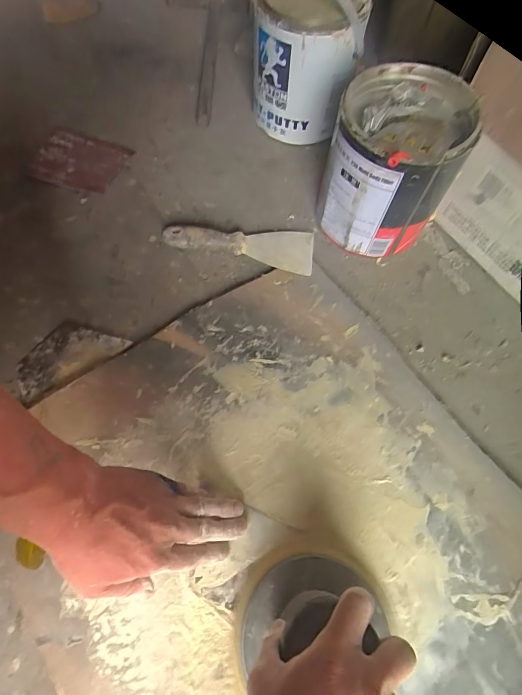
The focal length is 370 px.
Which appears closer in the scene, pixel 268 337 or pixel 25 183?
pixel 268 337

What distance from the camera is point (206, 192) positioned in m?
0.564

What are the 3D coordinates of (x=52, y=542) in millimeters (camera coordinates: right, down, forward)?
(-143, 134, 257)

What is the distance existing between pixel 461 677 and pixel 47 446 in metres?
0.394

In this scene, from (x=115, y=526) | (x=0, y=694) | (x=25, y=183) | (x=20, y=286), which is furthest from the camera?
(x=25, y=183)

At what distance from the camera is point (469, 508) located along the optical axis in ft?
1.256

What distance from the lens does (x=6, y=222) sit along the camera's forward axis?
20.87 inches

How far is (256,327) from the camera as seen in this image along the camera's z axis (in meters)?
0.454

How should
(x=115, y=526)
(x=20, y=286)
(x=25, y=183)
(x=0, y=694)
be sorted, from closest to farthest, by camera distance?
(x=115, y=526) < (x=0, y=694) < (x=20, y=286) < (x=25, y=183)

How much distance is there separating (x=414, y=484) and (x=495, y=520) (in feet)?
0.282

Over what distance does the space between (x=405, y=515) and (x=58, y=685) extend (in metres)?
0.343

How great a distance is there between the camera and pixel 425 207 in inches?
17.34

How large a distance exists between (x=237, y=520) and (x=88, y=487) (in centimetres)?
15.2

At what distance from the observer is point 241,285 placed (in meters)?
0.481

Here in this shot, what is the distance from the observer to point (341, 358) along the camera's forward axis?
17.52 inches

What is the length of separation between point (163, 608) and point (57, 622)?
9.3cm

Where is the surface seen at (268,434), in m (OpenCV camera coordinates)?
(0.008, 0.094, 0.402)

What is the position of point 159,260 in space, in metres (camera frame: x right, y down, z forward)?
(-0.135, -0.116, 0.497)

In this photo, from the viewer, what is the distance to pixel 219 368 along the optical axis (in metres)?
0.434

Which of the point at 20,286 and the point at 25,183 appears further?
the point at 25,183

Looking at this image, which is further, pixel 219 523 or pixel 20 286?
pixel 20 286

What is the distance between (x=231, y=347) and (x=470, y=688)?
38.4 cm

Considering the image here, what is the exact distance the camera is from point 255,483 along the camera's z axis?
1.256 ft
